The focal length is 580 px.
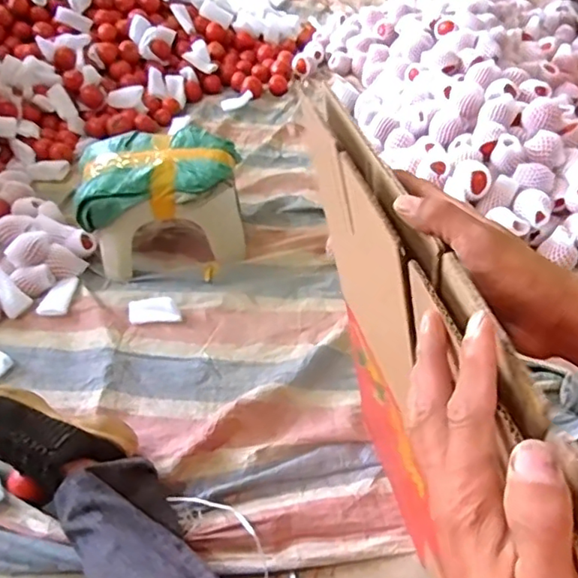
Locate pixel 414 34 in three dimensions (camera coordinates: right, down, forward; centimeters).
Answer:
(39.2, -79.5, 180.3)

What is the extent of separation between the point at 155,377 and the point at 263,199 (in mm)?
579

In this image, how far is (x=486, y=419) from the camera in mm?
269

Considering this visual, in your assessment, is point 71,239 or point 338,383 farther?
point 71,239

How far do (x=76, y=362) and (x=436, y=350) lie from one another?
0.868 metres

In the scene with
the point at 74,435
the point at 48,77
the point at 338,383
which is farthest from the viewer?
the point at 48,77

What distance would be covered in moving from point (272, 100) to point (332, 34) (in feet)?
1.339

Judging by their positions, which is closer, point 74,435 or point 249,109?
point 74,435

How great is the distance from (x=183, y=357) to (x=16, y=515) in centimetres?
36.4

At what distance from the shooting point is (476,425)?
27.0 centimetres

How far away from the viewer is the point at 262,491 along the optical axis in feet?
2.797

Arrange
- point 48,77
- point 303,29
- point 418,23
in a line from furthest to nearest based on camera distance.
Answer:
point 303,29 → point 418,23 → point 48,77

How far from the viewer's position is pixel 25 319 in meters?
1.125

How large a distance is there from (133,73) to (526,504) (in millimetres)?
1818

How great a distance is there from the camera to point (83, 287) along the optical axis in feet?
3.797

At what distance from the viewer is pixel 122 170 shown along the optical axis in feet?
3.668

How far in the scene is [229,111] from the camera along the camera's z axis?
1742 mm

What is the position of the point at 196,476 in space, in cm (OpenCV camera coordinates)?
(-13.7, 27.7, 85.4)

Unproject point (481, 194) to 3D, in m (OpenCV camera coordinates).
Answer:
(0.414, -0.204, 1.244)

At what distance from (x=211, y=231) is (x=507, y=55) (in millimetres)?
1142

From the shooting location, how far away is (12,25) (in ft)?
5.541

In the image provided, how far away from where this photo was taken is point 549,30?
2.112 m

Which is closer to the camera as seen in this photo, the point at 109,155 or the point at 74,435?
the point at 74,435
